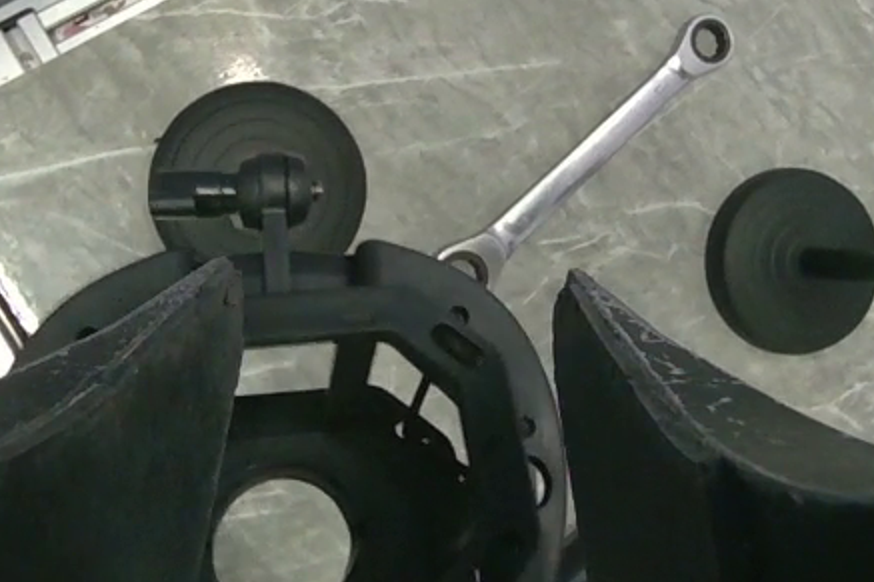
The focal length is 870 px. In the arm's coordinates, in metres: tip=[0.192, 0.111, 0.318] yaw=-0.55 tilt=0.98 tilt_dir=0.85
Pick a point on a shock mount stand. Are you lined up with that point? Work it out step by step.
Shock mount stand: pixel (483, 393)
Spot straight below the gripper: (382, 275)
Error right in the picture ≈ 0.018 m
Error up in the picture ≈ -0.022 m
Picture right, in the arm's axes = (cos(yaw), sin(yaw)) = (cos(-0.55), sin(-0.55)) = (0.853, -0.523)
Picture up, in the arm's axes = (-sin(yaw), cos(yaw)) = (0.523, 0.853)
Move = error right * picture right + error up * picture up = 0.018 * (0.853, -0.523) + (-0.022) * (0.523, 0.853) = (0.004, -0.028) m
Goal = tip + move = (0.192, 0.111) + (0.004, -0.028) = (0.196, 0.083) m
Length of the move = sqrt(0.004^2 + (-0.028)^2) = 0.028 m
Lined up (within 0.02 m)? 0.028 >= 0.02, so no
